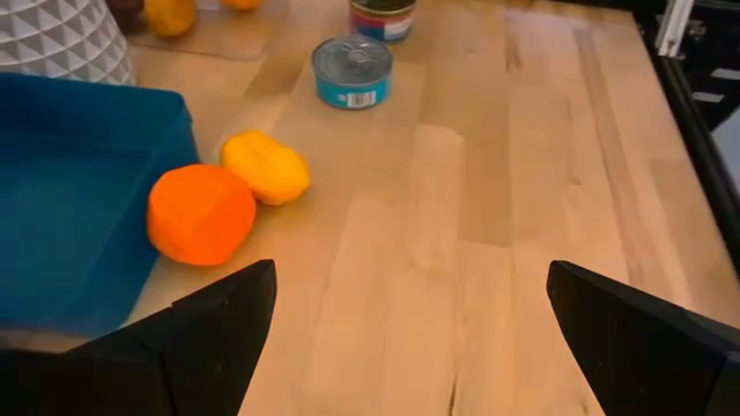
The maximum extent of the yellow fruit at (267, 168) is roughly 7.5cm.
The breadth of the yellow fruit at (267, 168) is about 4.6cm.
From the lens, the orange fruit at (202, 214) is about 26.1cm away.
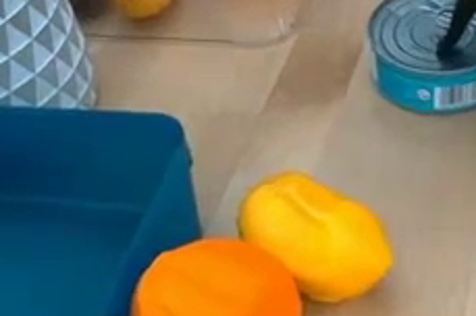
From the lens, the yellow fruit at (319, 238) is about 31.3cm away.
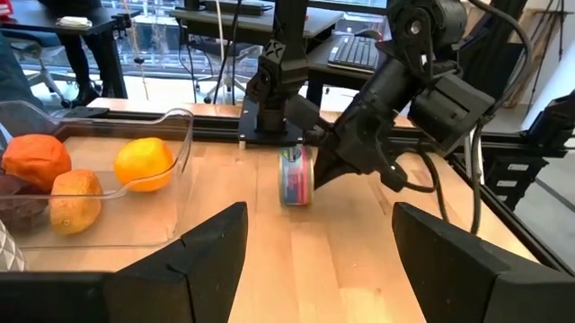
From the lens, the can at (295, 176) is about 40.2cm away.
